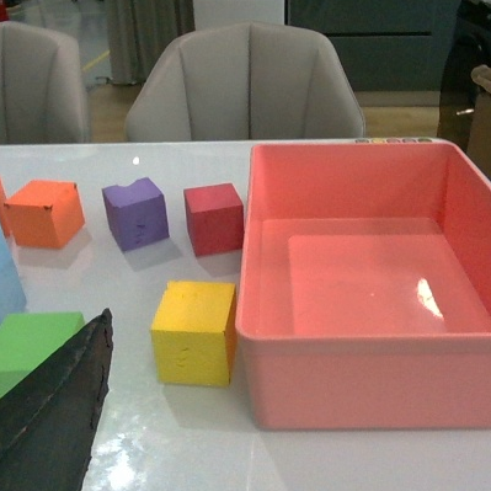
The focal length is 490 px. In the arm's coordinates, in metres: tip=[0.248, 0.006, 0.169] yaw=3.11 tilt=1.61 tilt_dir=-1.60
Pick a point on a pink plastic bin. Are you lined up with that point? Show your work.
Pink plastic bin: pixel (267, 367)
Where the gripper would land if lowered vertically: below the image
Error right in the image ≈ -0.007 m
Error up in the image ≈ 0.166 m
Image right, in the arm's axes = (cos(yaw), sin(yaw)) = (cos(3.11), sin(3.11)) = (-1.000, 0.032)
Image up, in the arm's axes = (-sin(yaw), cos(yaw)) = (-0.032, -1.000)
Move = error right × image right + error up × image up = -0.007 × (-1.000, 0.032) + 0.166 × (-0.032, -1.000) = (0.002, -0.166) m
Target = tip + move = (0.248, 0.006) + (0.002, -0.166) = (0.250, -0.160) m
Length of the move = √(0.002² + (-0.166)²) = 0.166 m
Lined up (within 0.02 m)? 0.166 ≥ 0.02, so no
